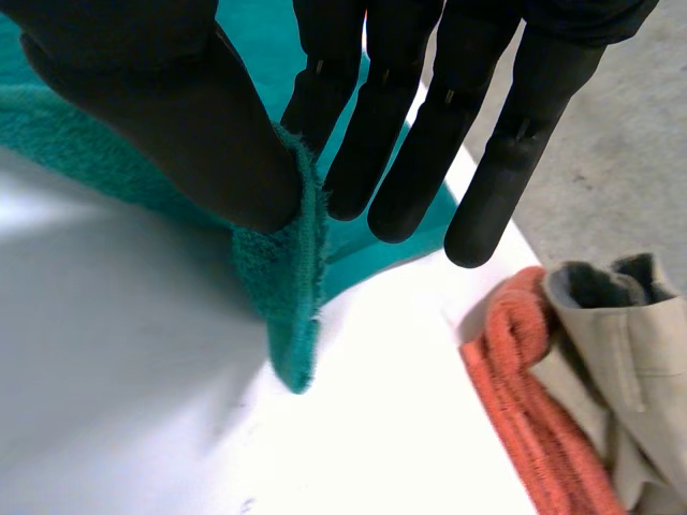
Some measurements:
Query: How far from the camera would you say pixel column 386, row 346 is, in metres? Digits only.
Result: 0.249
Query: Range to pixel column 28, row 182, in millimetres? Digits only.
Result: 145
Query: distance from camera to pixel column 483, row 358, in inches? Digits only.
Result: 11.6
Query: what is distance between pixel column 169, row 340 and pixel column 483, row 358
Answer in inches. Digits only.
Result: 8.6
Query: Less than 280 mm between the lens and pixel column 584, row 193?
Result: No.
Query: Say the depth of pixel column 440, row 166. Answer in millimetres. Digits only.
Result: 128
